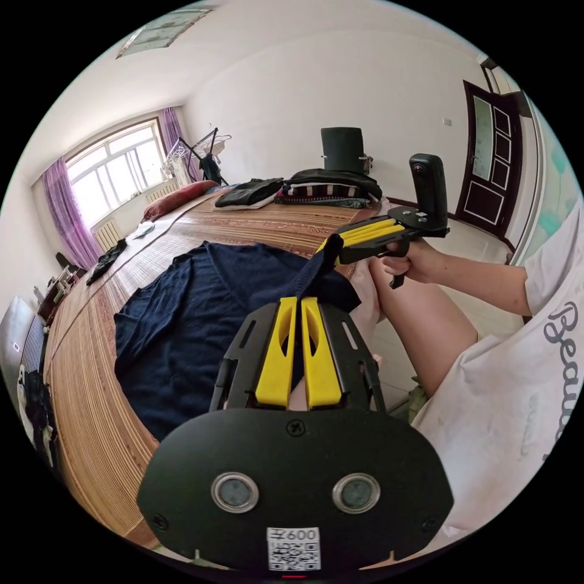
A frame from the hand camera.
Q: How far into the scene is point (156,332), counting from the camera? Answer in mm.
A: About 424 millimetres
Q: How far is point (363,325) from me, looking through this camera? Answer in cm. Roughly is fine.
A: About 47 centimetres
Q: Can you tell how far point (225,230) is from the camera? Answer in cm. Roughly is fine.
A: About 83 centimetres
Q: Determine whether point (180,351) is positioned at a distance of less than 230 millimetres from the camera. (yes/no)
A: No
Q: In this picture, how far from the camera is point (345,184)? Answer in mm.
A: About 821 millimetres
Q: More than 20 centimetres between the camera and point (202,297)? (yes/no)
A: Yes
